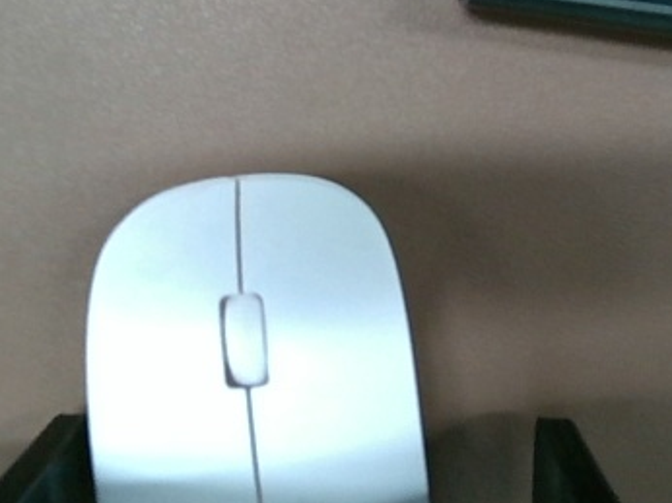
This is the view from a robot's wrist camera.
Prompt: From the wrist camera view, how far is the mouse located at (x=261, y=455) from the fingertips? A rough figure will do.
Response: The fingertips are 4 cm from the mouse.

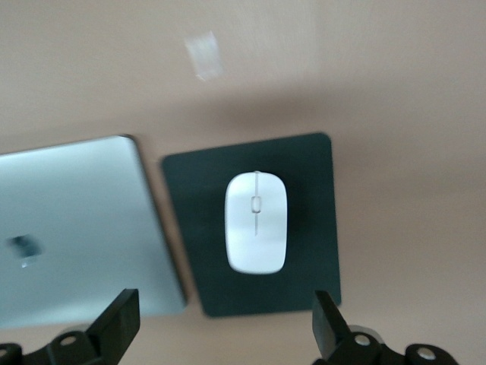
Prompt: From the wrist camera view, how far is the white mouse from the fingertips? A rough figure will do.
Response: The fingertips are 12 cm from the white mouse.

